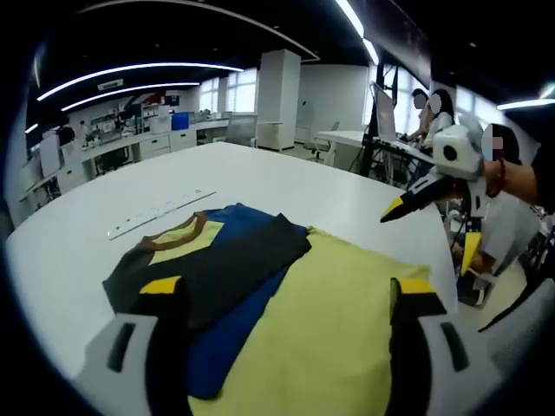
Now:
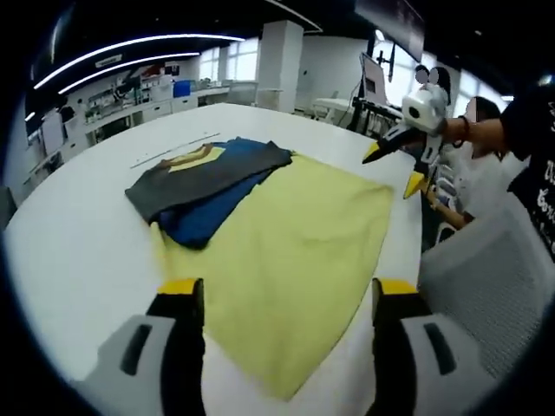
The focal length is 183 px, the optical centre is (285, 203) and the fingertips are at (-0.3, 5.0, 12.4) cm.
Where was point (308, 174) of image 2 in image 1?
[331, 265]
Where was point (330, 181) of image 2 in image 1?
[360, 275]
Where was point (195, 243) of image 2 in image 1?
[204, 393]
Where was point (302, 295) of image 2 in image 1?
out of view
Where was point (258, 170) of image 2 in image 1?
[270, 269]
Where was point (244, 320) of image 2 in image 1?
out of view
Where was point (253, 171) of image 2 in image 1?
[264, 272]
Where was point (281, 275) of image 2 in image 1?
out of view
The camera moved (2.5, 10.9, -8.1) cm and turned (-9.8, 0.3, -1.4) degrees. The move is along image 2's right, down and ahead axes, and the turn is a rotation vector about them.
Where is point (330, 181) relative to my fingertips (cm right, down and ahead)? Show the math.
In image 1: (360, 275)
Lens distortion: too large to triangulate
Estimated depth ~ 33.4 cm
Right of the camera ~ 8.5 cm
Down from the camera ~ -4.1 cm
Offset = (right, down, depth) - fingertips = (8.5, -4.1, 33.4) - (-0.3, 5.0, 12.4) = (8.8, -9.1, 21.0) cm
Between the fingers? no
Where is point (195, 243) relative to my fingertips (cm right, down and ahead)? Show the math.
In image 1: (204, 393)
Lens distortion: too large to triangulate
Estimated depth ~ 18.8 cm
Right of the camera ~ -10.3 cm
Down from the camera ~ 4.5 cm
Offset = (right, down, depth) - fingertips = (-10.3, 4.5, 18.8) - (-0.3, 5.0, 12.4) = (-10.0, -0.5, 6.4) cm
Between the fingers? no
